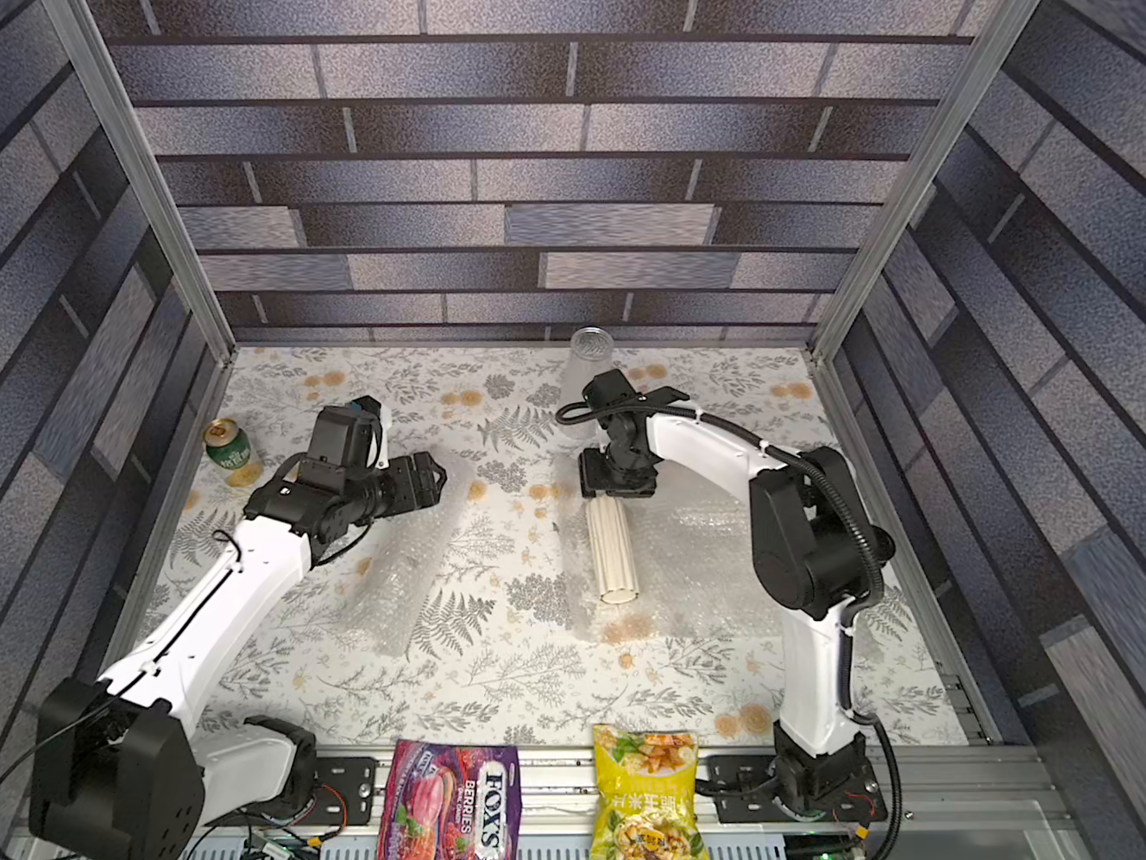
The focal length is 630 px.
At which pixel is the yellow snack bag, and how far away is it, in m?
(647, 816), 0.700 m
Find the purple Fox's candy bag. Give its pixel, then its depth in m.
(457, 806), 0.728 m
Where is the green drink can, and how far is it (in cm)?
(228, 445), 95.5 cm
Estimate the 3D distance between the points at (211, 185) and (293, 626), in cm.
69.9
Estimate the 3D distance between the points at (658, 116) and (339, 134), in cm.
48.1
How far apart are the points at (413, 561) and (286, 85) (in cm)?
69.5
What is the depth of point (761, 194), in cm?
103.3
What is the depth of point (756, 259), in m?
1.131
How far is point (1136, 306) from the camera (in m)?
0.652
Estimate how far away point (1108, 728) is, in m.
0.691
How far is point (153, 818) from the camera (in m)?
0.402
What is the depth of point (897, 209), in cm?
101.0
